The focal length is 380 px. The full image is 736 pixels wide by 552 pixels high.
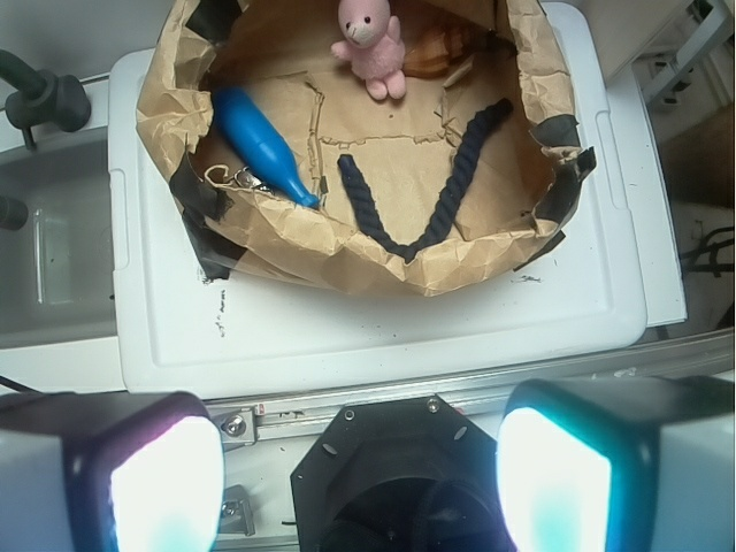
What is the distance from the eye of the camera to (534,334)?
11.38 inches

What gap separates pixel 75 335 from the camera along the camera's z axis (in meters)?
0.297

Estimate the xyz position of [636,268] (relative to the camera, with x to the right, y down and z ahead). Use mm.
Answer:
(230, -10, 292)

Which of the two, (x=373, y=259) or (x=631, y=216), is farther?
(x=631, y=216)

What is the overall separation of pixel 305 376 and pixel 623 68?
0.356 metres

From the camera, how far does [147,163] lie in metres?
0.306

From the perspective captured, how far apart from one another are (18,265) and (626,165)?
0.520 m

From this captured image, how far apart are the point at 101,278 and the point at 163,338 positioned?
0.242 feet

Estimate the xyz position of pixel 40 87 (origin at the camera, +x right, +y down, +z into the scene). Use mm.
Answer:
(-252, -158, 282)

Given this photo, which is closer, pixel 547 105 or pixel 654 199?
pixel 547 105

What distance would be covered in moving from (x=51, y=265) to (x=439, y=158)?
1.098 ft

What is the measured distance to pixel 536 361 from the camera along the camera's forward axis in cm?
28.8

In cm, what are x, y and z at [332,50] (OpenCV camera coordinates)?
(-1.3, -18.0, 28.8)

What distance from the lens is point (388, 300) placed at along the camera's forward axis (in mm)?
293

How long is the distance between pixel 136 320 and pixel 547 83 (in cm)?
32.2

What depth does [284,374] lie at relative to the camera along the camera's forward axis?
0.949ft

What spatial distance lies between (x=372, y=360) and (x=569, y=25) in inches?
13.28

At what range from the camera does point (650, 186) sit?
298 mm

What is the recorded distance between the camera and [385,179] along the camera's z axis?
30.3 centimetres

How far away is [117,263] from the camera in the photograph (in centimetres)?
29.8

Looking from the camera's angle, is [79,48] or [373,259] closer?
[373,259]
